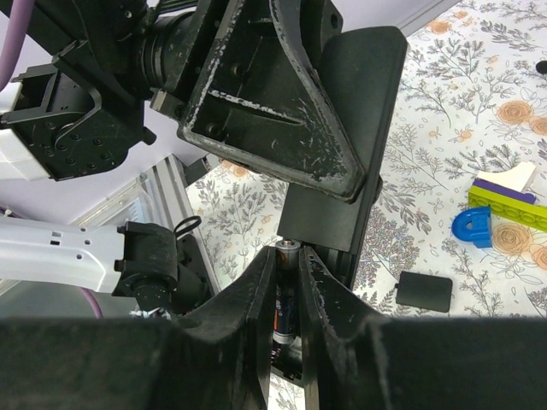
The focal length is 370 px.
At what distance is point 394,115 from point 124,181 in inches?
20.52

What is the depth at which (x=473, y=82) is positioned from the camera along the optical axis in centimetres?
51.7

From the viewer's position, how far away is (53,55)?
0.226 m

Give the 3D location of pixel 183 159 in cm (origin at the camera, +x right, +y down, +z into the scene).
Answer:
(-17.8, -9.1, 74.3)

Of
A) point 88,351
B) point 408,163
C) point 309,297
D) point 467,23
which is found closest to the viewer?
point 88,351

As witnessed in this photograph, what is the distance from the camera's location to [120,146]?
0.876 feet

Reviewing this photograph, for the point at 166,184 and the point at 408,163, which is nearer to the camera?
the point at 408,163

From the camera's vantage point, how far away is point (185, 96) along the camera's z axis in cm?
17.9

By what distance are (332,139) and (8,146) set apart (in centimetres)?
23.0

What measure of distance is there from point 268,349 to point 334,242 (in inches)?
1.99

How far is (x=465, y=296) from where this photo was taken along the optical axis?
382 mm

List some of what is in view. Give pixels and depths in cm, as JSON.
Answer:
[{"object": "clamped remote control", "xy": [355, 95], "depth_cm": 15.0}, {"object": "pinched battery", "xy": [285, 295], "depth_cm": 13.7}]

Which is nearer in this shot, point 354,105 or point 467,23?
point 354,105

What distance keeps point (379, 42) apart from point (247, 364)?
13.5 centimetres

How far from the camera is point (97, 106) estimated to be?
0.796 ft

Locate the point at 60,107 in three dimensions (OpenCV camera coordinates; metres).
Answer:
(-0.141, -0.065, 0.249)

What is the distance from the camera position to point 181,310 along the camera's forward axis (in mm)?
487

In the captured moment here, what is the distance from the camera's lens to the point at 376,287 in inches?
16.86
